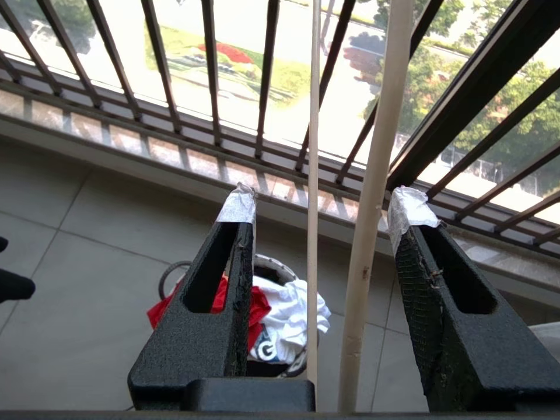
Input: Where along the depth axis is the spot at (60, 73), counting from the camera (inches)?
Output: 44.9 in
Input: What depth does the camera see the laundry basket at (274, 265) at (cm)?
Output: 102.2 cm
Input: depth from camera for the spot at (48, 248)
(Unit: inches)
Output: 51.4 in
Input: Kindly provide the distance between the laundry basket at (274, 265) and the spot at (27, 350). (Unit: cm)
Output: 83.3 cm
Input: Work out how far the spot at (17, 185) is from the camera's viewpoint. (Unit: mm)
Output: 1372 mm
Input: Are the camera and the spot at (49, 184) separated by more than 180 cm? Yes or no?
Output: no
